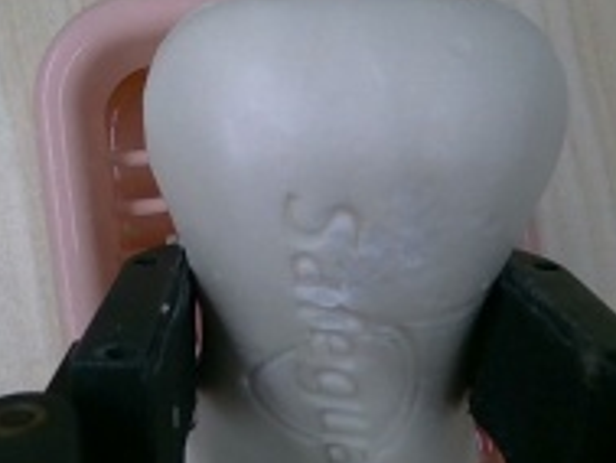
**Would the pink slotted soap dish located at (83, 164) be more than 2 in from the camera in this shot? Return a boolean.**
True

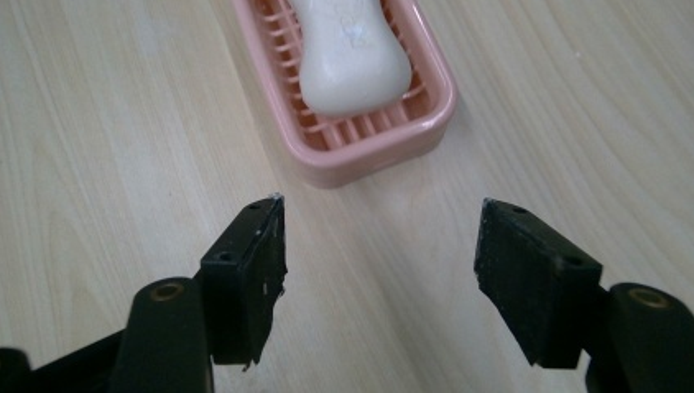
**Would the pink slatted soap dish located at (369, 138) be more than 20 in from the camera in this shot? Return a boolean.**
False

